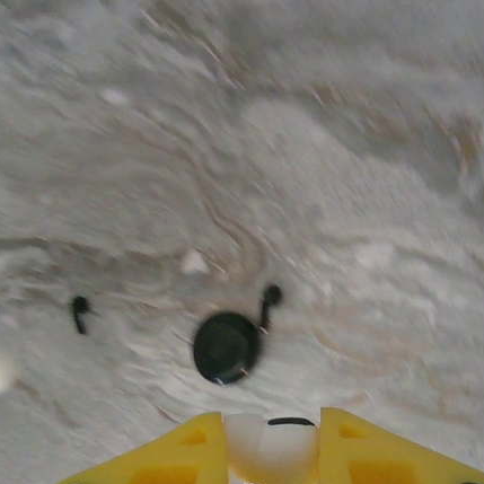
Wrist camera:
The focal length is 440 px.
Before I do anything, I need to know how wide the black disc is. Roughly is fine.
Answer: Close to 4 centimeters.
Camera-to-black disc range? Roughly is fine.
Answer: It's roughly 29 centimeters from the lens.
